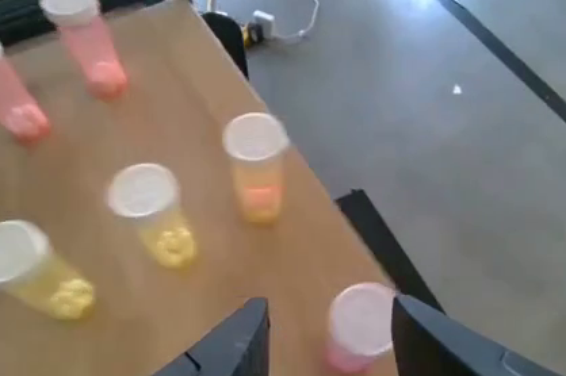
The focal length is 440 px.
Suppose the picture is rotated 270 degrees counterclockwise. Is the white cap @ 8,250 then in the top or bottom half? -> top
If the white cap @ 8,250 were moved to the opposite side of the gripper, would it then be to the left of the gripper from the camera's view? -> no
